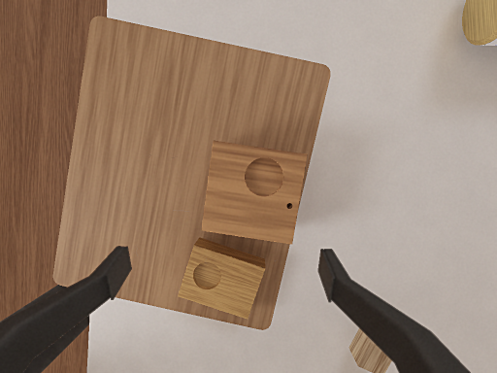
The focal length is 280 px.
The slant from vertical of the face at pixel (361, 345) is 0°.
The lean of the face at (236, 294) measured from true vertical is 90°.
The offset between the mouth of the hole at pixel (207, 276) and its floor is 0.6 cm.
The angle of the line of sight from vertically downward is 6°.
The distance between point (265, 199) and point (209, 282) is 11.9 cm.
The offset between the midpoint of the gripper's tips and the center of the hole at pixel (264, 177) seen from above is 3.5 cm.
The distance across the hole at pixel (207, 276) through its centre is 3.0 cm.
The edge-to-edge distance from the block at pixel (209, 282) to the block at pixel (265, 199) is 2.7 cm.
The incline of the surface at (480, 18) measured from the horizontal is 90°.
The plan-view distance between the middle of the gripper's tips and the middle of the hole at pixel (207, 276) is 8.8 cm.
